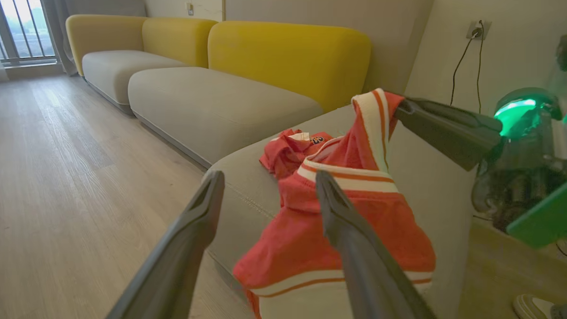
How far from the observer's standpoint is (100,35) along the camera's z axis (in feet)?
6.704

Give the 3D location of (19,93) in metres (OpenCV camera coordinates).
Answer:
(-2.419, -0.597, 1.876)

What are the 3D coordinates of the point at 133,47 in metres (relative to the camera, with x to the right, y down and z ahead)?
(-1.551, -1.157, 2.236)

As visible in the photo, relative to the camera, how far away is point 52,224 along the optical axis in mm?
753

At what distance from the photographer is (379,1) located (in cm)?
109.9

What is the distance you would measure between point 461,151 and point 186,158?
1.222m

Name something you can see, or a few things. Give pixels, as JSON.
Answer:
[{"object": "shoe", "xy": [536, 310]}]

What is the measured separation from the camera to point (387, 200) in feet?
0.485

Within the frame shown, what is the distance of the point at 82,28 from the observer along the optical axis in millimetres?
1950

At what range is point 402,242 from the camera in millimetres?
150

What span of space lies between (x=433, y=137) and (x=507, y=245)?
1.081 metres

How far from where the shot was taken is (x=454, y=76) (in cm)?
117.5

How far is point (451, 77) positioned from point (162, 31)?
2.243 meters

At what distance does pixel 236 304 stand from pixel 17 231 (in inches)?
31.27

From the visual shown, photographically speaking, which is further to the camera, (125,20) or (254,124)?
(125,20)

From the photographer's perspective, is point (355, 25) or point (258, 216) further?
point (355, 25)

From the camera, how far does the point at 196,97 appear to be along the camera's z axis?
0.982 m

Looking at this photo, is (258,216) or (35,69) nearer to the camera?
(258,216)
